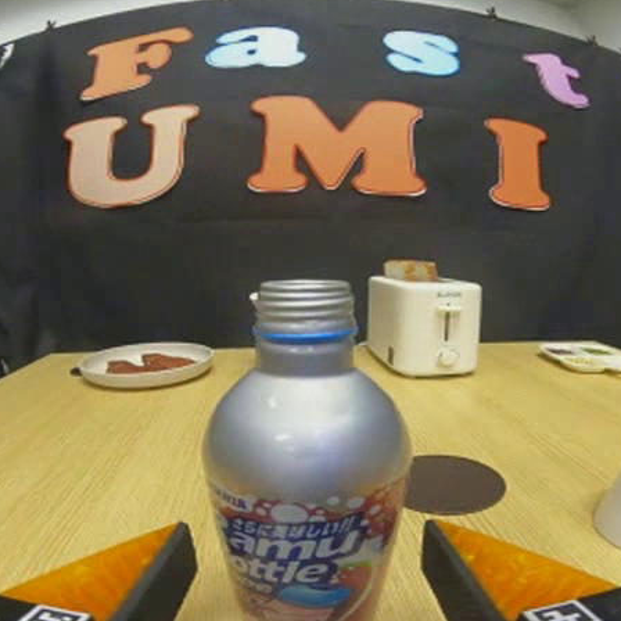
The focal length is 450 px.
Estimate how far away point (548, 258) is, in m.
0.712
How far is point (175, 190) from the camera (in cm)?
70.9
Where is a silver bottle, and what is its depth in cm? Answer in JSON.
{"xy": [304, 444], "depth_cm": 11.6}
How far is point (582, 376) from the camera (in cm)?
50.1
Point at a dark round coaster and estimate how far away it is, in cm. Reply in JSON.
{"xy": [452, 483], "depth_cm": 28.8}
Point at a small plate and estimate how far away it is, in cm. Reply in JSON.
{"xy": [162, 379], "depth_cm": 53.2}
